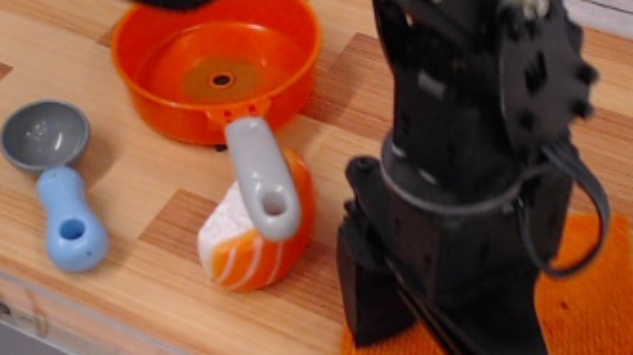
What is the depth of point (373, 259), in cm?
37.6
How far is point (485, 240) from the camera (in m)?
0.326
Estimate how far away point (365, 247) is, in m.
0.377
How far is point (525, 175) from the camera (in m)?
0.315
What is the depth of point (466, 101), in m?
0.283
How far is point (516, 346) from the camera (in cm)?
32.6
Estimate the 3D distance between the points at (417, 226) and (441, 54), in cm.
5.6
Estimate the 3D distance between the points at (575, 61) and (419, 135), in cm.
4.5
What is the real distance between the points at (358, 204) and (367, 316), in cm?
3.9
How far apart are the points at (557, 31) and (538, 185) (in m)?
0.060
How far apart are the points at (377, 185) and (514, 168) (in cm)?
6.9
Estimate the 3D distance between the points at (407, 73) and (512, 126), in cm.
3.1
